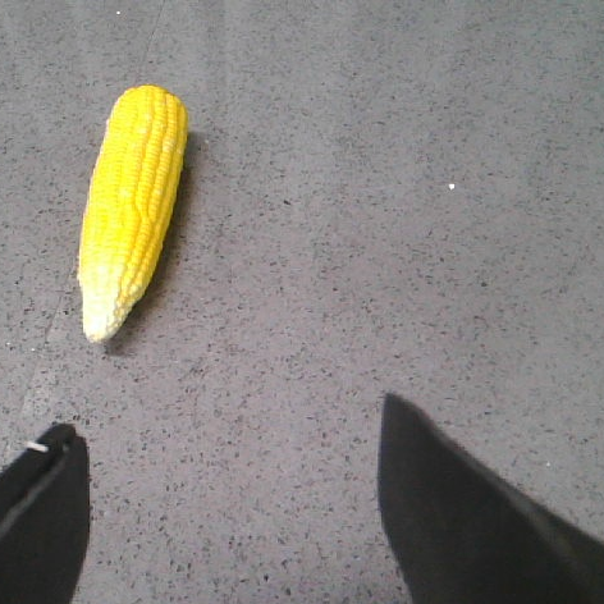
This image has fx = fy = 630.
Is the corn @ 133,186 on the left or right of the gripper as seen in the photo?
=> Left.
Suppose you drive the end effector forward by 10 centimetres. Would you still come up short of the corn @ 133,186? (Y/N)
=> Y.
